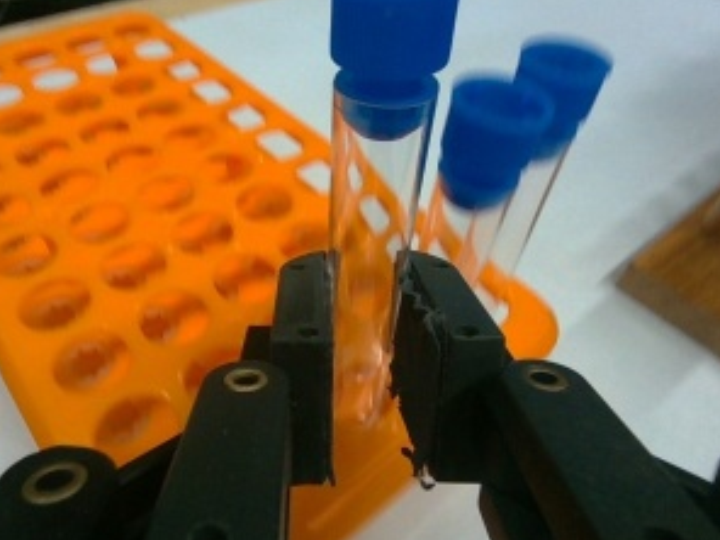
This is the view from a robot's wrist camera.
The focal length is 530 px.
If depth is the z coordinate along the optical axis, pointing away from the lens, is the depth of the test tube located at (390, 23) lower than that of the blue cap located at (502, 108)?
yes
Suppose the test tube located at (390, 23) leans over sideways onto the blue cap located at (502, 108). Which side of the test tube located at (390, 23) should be propped, right or left, camera's view?
right
Which direction, right or left from the camera's perspective, does the blue cap located at (502, 108) travel if someone pushes it directly away from the test tube located at (390, 23)?
right
